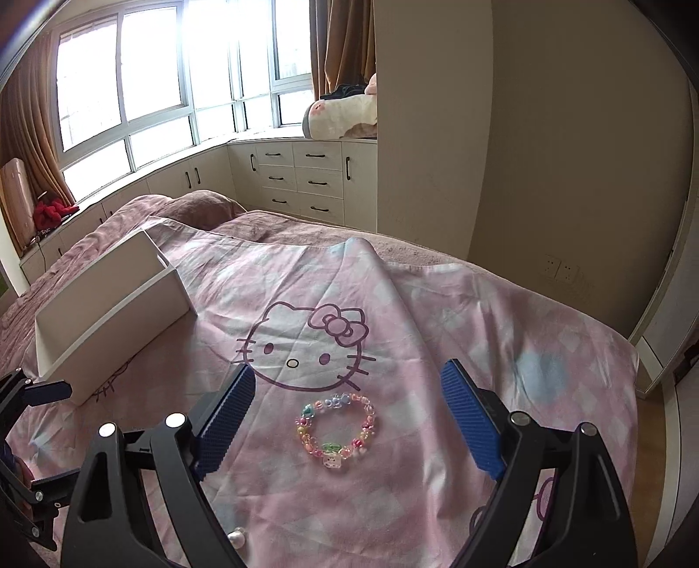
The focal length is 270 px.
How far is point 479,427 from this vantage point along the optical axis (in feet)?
0.248

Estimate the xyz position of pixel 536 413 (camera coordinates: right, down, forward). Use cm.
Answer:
(20.2, 13.3, 21.6)

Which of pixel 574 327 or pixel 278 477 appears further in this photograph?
pixel 574 327

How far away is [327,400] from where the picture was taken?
25.7 cm

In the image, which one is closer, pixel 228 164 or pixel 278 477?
pixel 278 477

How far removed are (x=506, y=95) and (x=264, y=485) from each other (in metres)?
1.019

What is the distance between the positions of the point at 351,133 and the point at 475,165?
2.384ft

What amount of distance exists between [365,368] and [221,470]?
19.5 centimetres

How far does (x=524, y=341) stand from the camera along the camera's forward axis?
0.292 m

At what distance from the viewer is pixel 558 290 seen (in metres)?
0.850

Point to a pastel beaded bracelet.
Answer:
(335, 431)

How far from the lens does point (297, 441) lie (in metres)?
0.232

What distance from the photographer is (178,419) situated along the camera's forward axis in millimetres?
65

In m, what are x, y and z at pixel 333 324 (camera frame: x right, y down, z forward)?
(-0.020, 0.042, 0.332)

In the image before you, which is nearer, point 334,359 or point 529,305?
point 334,359

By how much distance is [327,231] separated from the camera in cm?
52.9

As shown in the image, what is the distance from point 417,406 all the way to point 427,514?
0.360 feet

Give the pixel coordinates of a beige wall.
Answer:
(568,153)

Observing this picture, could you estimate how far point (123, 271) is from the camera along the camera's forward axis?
0.372 metres
